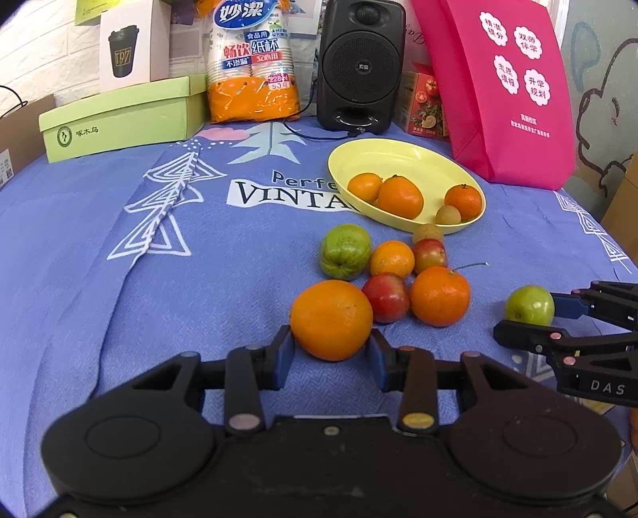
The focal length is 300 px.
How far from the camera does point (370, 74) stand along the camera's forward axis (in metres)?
0.376

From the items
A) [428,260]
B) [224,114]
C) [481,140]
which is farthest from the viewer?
[224,114]

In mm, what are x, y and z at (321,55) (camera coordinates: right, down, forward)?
(-12, -306, 360)

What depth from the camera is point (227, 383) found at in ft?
0.254

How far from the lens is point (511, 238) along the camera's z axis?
0.288 m

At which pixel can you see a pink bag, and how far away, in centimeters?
[507,88], 35.4 centimeters

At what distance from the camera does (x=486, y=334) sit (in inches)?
7.25

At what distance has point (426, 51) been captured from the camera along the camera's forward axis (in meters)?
0.456

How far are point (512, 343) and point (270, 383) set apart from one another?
0.155 metres

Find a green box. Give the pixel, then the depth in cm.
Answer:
(120, 118), 30.8 cm

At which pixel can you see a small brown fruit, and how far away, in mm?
(428, 232), 235 mm

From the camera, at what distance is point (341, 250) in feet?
0.654

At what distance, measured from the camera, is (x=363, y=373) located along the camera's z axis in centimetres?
15.5

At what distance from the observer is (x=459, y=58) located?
0.327 metres

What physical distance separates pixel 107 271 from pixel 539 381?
1.023 feet

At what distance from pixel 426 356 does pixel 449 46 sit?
0.456 metres

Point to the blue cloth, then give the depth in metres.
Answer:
[120, 319], 0.151 metres

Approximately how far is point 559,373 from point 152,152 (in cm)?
46.3

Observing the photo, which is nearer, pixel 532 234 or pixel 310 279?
pixel 310 279

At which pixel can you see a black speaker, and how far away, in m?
(361, 66), 0.367 m

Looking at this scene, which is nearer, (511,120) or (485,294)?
(485,294)

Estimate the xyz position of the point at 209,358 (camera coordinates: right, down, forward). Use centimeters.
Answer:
(-6.6, 5.1, 14.7)
